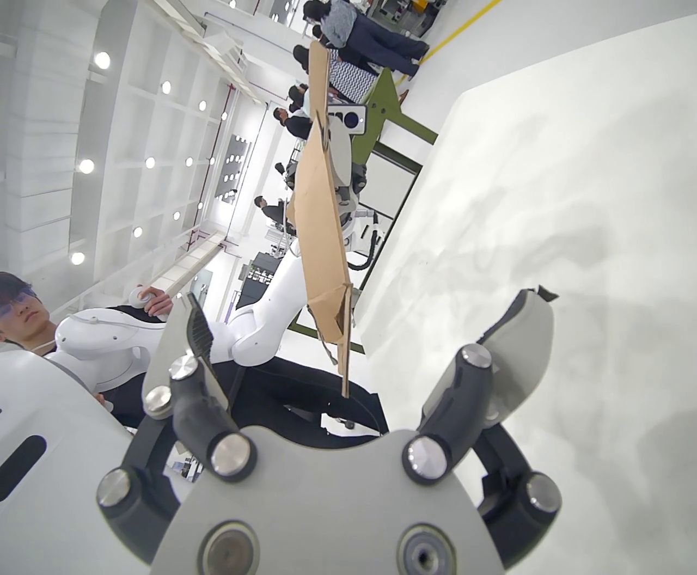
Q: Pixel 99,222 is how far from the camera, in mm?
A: 3900 millimetres.
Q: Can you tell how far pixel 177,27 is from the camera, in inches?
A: The camera is 154.7 inches from pixel 177,27.
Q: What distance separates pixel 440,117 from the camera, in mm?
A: Around 2124 millimetres.
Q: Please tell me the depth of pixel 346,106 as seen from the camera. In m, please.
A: Approximately 0.308 metres.
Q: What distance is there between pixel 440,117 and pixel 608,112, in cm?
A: Best guess: 230.7 centimetres.
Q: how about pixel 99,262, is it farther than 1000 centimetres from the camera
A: No.
